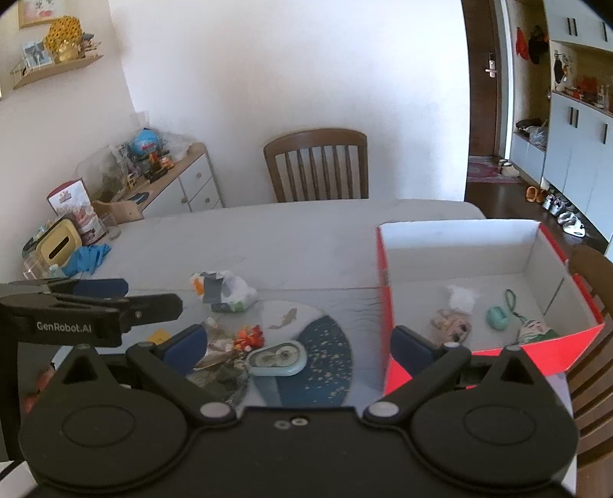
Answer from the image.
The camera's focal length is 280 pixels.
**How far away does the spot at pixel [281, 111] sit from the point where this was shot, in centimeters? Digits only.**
114.9

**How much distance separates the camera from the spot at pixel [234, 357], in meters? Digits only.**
0.362

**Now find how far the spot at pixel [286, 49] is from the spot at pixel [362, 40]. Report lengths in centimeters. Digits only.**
31.9

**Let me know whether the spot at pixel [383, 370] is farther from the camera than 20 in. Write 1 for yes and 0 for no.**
0

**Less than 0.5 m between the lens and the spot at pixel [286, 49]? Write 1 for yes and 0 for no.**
0

